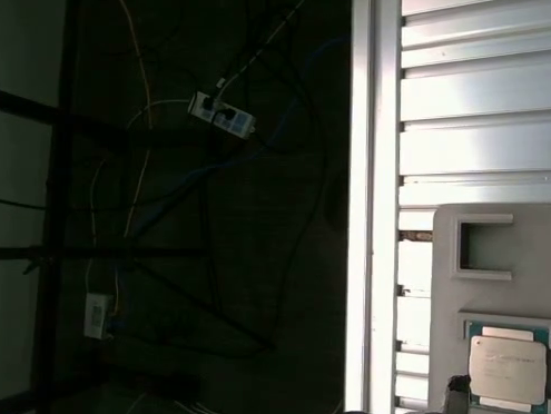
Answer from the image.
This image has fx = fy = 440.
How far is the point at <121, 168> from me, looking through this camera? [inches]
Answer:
55.1 inches, roughly.
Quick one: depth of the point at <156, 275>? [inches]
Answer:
About 52.1 inches from the camera.
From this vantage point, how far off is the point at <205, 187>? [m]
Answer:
The camera is 1.275 metres from the point at <205, 187>.
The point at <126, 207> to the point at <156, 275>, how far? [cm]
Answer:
Close to 23.9 centimetres.
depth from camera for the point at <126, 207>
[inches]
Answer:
About 54.6 inches from the camera.
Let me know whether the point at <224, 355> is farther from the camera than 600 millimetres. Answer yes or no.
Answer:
yes
